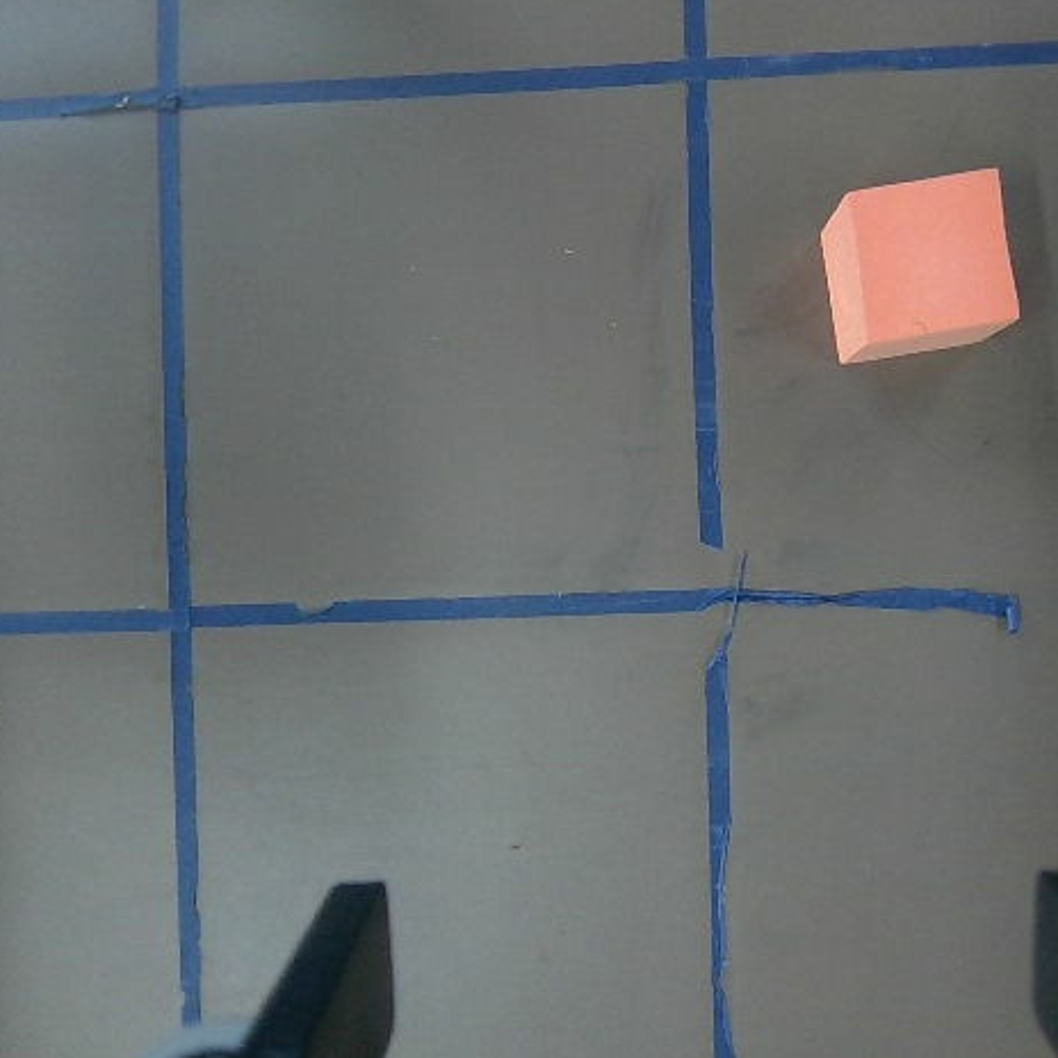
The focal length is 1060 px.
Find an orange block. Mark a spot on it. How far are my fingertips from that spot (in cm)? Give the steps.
Where the fingertips would meet: pixel (705, 903), depth ≈ 16.0 cm
Orange block: pixel (920, 267), depth ≈ 40.7 cm
Ahead = object depth − fingertip depth = 40.7 − 16.0 = 24.7 cm
Right of the fingertips ≈ 10.1 cm
Down from the fingertips ≈ -15.6 cm
Total distance = √(ahead² + right² + down²) = √(24.7² + 10.1² + (-15.6)²) = 30.9 cm
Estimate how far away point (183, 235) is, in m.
0.478
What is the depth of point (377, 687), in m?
0.474
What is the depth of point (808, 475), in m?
0.467
